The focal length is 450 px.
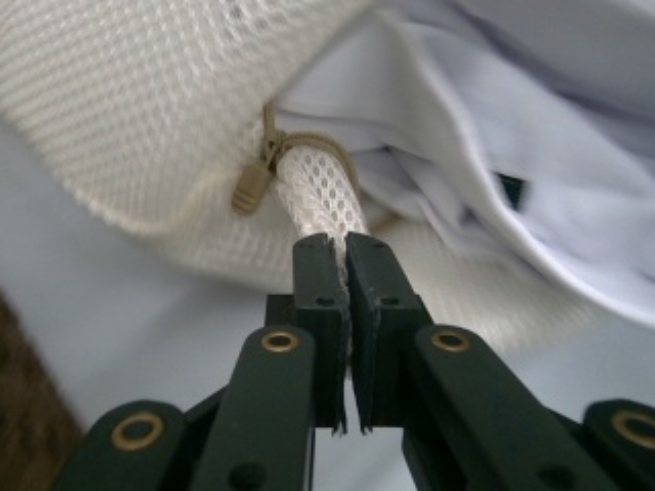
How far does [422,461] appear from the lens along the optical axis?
71 millimetres

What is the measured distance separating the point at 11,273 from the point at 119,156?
9.1 centimetres

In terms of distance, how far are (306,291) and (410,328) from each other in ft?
0.064

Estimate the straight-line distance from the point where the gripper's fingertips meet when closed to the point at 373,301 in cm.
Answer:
3.5

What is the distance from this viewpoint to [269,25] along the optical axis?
0.097 meters

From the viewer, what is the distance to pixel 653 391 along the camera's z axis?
14.0cm

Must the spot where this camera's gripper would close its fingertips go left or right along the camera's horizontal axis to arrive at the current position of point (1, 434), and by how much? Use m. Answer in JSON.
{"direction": "left", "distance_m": 0.069}

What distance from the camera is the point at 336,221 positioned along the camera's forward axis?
0.339ft

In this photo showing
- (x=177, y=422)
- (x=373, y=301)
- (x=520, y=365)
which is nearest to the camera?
(x=177, y=422)

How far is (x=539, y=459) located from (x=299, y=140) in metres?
0.079

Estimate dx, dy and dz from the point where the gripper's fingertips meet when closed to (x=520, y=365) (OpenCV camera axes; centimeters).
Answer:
(5.8, 2.9, 2.5)

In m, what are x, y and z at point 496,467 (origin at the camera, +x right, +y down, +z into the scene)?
(0.018, 0.024, 0.049)

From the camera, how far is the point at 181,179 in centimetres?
11.2

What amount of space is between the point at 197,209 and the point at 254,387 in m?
0.073

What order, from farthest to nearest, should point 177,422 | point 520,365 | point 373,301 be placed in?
1. point 520,365
2. point 373,301
3. point 177,422

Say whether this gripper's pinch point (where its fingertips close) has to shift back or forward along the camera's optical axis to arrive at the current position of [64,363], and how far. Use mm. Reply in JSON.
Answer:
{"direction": "forward", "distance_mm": 28}

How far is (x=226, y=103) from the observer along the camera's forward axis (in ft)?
0.330

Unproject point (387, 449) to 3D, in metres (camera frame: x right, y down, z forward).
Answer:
(0.016, 0.055, 0.122)

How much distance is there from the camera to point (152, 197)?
0.387ft

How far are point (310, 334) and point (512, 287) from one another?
0.245 ft

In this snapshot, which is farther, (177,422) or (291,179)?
(291,179)

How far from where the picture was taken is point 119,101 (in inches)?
4.05

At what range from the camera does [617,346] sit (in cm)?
14.6

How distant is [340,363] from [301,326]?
1.0 cm

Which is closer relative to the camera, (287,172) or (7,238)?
(287,172)

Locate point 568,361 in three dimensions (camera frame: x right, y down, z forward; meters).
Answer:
(0.073, 0.035, 0.142)
